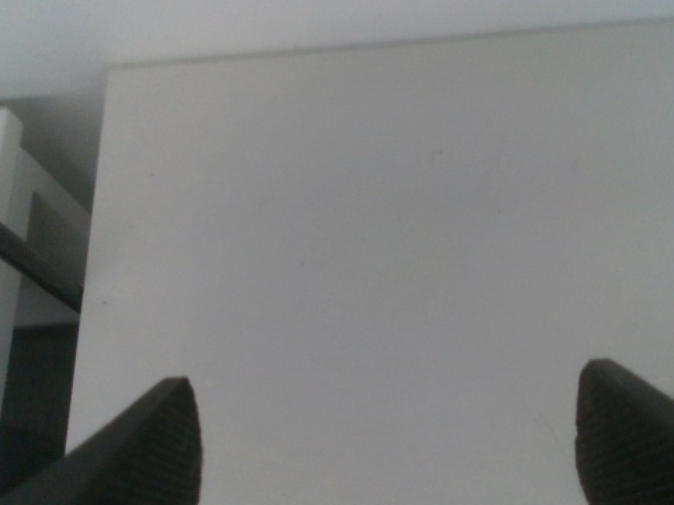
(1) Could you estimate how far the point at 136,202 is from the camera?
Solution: about 55.6cm
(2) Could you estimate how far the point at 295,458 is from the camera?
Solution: about 44.8cm
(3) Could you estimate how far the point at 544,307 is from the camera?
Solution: about 46.7cm
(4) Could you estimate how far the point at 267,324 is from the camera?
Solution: about 49.2cm
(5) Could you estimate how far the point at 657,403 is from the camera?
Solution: about 9.4cm
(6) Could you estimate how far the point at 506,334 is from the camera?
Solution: about 46.2cm
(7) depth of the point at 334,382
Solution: about 46.6cm
